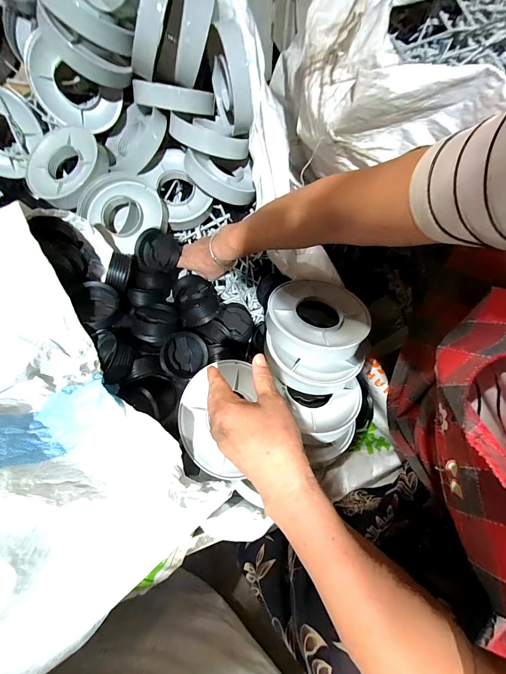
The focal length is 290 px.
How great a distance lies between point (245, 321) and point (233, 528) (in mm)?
331

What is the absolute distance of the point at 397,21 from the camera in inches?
21.80

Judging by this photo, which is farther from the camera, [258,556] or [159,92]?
[159,92]

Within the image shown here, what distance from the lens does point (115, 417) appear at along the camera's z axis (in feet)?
1.112

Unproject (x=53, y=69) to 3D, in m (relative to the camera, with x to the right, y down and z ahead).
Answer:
(-0.366, -0.492, 0.523)

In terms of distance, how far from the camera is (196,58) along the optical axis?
0.520 metres

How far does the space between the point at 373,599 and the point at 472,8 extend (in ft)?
2.817

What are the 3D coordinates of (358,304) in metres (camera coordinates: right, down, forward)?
(0.167, -0.052, 0.452)

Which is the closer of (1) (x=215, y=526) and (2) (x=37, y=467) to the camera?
(2) (x=37, y=467)

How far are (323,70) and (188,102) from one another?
0.297 meters

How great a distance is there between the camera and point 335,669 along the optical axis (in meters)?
0.240

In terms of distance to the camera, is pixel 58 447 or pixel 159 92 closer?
pixel 58 447

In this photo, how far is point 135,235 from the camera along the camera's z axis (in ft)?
1.788

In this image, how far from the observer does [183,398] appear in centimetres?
41.8

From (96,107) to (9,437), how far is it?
2.077 feet

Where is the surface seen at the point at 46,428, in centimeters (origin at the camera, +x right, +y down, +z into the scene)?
(-25.6, 11.4, 35.3)

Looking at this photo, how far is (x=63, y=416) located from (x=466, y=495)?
0.426m

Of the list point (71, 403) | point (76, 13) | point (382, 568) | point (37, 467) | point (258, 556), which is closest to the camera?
point (382, 568)

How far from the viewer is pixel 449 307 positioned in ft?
1.178

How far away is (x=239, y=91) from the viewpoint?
487 mm

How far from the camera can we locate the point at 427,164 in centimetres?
21.5

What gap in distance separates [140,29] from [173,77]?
8.4 cm

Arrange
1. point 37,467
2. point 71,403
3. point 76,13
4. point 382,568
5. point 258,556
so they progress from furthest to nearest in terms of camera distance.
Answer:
point 76,13 > point 258,556 > point 71,403 > point 37,467 > point 382,568
